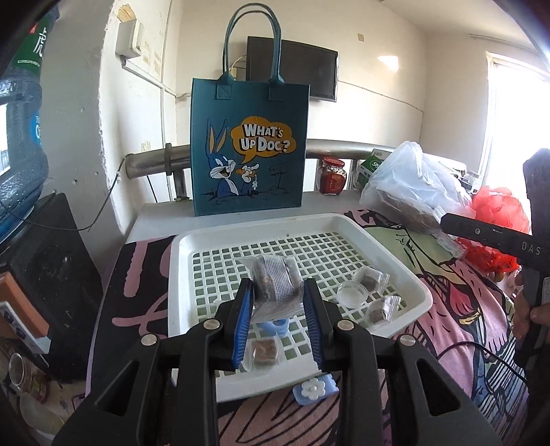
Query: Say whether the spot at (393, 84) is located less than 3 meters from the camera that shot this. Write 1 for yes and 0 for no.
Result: 1
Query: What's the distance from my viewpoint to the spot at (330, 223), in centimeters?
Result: 38.7 centimeters or so.
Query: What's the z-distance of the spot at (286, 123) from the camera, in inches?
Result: Close to 16.1 inches.
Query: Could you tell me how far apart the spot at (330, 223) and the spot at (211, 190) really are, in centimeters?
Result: I'd say 25.2 centimeters.
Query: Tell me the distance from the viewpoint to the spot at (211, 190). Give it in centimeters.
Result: Its depth is about 43.0 centimeters.
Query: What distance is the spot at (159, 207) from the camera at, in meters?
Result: Maybe 0.455 meters.
